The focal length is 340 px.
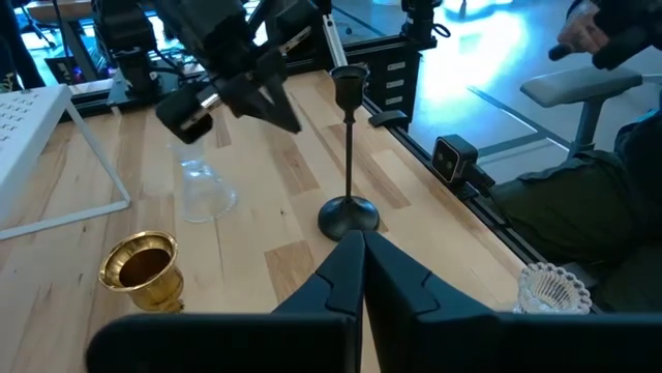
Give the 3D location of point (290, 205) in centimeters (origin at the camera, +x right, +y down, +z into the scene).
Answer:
(-5.2, 1.8, 40.8)

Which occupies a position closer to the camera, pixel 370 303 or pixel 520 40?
pixel 370 303

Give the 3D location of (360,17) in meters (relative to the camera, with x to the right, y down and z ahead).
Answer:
(0.286, -1.822, 3.507)

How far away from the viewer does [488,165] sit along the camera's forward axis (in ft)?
5.688

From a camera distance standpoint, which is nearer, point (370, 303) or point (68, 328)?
point (370, 303)

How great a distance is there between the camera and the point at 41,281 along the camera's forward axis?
339 millimetres

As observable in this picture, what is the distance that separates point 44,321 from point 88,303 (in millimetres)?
35

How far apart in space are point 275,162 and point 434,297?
0.432m

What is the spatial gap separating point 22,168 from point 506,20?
4300mm

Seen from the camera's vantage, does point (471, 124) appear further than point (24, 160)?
Yes

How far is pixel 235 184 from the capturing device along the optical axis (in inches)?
17.47

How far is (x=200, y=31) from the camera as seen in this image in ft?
0.946

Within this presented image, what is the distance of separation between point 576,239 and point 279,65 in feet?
1.853

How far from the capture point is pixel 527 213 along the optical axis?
603 mm

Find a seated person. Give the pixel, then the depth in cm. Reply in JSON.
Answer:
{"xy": [579, 207], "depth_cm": 57.2}

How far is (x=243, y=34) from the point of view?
326 mm

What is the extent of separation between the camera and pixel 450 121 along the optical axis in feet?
6.843

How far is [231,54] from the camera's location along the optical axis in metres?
0.325
